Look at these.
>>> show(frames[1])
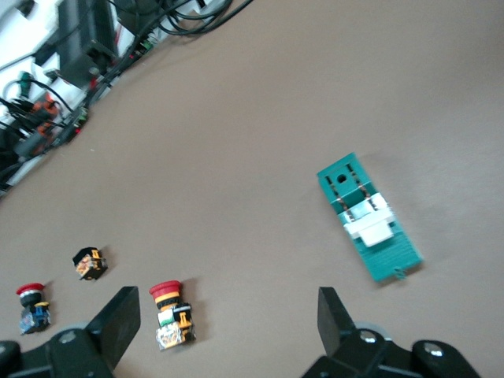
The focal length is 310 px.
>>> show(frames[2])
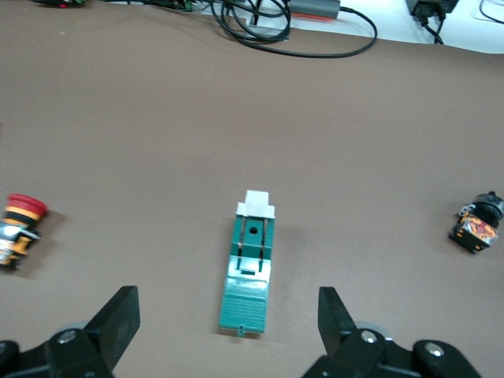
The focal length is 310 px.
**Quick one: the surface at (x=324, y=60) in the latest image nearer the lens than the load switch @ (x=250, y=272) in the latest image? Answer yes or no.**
No

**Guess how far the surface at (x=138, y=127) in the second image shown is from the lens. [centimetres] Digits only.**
42.6

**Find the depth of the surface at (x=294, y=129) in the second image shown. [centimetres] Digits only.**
43.7

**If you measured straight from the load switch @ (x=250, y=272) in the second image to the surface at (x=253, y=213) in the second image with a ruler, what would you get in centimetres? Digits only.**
5.8

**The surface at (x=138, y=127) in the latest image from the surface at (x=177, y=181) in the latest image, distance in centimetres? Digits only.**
10.8

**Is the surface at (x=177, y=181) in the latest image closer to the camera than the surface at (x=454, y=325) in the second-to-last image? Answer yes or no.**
No

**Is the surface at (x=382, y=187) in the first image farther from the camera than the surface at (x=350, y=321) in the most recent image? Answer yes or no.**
Yes

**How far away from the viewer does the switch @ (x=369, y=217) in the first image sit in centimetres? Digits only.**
26.7

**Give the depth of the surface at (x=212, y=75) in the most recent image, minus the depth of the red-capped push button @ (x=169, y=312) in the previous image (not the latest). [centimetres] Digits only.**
12.3

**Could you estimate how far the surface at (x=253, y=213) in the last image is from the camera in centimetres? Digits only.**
30.9

